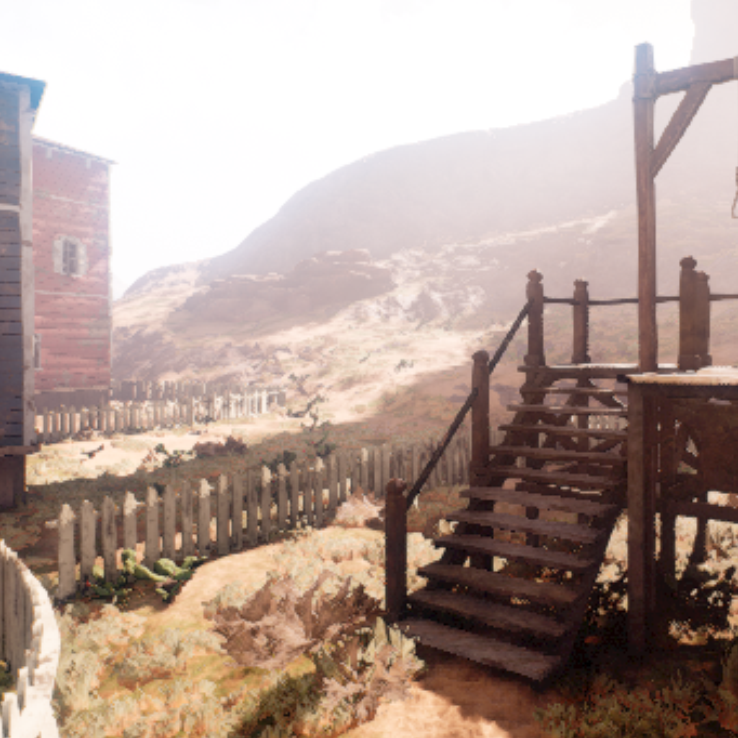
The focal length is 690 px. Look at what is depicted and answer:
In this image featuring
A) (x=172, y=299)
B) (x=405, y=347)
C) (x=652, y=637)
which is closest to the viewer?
(x=652, y=637)

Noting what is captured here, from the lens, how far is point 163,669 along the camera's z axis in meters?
6.18

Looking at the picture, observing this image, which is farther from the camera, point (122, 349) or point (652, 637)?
point (122, 349)

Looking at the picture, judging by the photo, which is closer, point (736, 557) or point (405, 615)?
point (405, 615)

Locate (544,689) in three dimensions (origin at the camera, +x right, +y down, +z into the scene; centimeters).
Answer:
(138, 248, 526)

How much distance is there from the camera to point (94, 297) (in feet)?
107

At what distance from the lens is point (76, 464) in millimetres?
18178

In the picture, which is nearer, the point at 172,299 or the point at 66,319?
the point at 66,319

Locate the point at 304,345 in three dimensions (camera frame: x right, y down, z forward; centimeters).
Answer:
(-352, -144, 4157)

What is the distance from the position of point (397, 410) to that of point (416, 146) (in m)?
56.4

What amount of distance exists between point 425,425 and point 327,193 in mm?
52594

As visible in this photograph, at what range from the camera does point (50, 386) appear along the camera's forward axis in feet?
102

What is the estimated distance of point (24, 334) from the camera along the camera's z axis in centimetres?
1268

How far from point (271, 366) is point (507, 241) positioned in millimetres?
24723

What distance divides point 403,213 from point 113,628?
2498 inches

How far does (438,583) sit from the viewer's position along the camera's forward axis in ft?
21.3

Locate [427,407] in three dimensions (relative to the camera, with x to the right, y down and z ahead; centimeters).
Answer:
(232, 144, 2591)

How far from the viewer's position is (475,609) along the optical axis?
5975 mm

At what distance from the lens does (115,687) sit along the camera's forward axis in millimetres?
6026

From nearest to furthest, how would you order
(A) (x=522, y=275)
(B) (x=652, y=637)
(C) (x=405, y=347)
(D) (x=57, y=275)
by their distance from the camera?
(B) (x=652, y=637)
(D) (x=57, y=275)
(C) (x=405, y=347)
(A) (x=522, y=275)

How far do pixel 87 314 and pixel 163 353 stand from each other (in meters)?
14.8

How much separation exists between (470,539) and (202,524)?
13.2 ft

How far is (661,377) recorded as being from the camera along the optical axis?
211 inches
